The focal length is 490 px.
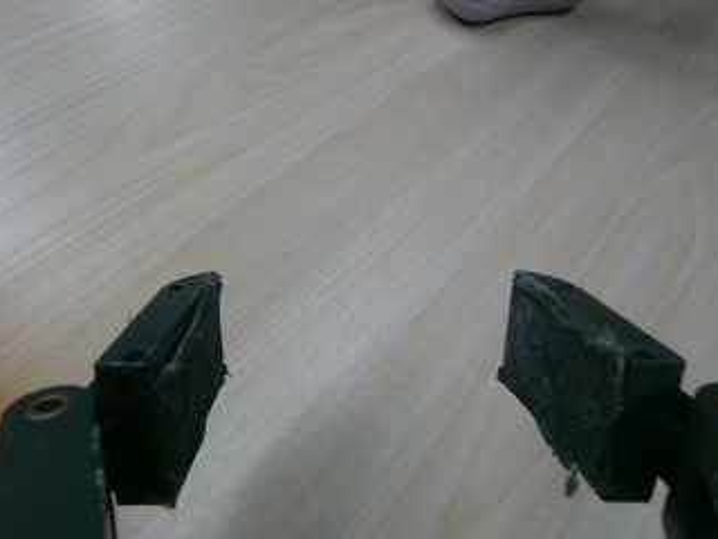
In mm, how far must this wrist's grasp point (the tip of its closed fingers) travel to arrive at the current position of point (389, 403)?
45

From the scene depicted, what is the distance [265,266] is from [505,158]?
0.12 m

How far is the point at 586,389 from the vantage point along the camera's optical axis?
76mm

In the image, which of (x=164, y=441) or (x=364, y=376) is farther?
(x=364, y=376)

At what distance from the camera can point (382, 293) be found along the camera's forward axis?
169 millimetres

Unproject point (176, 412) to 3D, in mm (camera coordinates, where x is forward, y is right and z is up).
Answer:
(73, -28, -22)

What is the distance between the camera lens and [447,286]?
0.570 feet

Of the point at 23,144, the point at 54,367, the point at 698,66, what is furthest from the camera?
the point at 698,66

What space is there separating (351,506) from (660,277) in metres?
0.14

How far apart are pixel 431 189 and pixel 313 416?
10.8 centimetres

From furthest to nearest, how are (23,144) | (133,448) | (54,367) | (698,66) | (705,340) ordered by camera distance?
1. (698,66)
2. (23,144)
3. (705,340)
4. (54,367)
5. (133,448)

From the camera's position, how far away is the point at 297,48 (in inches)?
10.48

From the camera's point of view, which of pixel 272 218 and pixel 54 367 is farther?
pixel 272 218

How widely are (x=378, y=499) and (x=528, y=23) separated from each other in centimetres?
29.3

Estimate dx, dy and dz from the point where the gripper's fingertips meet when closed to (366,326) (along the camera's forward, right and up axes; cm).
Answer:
(4.6, 0.0, -1.1)

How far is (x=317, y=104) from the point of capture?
0.23m

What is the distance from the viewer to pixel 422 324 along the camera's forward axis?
163mm

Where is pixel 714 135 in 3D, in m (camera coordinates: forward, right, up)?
(0.245, 0.171, 0.064)

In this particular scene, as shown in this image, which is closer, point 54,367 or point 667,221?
point 54,367

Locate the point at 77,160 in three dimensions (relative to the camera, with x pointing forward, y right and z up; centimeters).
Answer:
(19.7, -11.9, 4.6)

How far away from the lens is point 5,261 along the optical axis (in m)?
0.16

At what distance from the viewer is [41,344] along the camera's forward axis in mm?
145

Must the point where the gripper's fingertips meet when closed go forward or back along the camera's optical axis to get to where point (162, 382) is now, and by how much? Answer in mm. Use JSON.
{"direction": "back", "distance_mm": 46}

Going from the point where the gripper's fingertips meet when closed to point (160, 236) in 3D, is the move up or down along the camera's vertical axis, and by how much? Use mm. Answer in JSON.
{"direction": "up", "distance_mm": 20}

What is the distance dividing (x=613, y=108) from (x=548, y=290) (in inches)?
8.11

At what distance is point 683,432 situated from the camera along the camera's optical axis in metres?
0.07

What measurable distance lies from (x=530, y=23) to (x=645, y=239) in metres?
0.18
